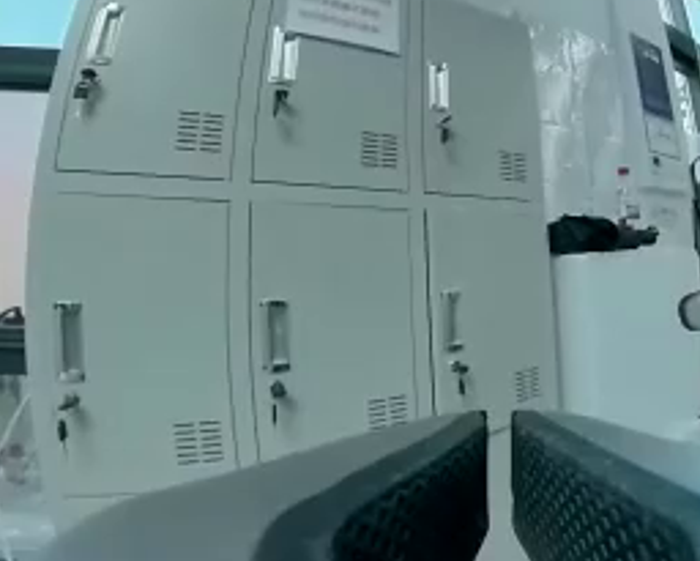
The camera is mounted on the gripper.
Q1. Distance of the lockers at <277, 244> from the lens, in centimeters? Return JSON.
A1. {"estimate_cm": 67.4}

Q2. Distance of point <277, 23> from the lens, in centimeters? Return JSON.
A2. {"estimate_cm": 67.0}

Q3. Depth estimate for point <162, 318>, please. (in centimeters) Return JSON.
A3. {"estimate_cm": 63.0}

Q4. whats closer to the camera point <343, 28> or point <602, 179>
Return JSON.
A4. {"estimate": "point <343, 28>"}

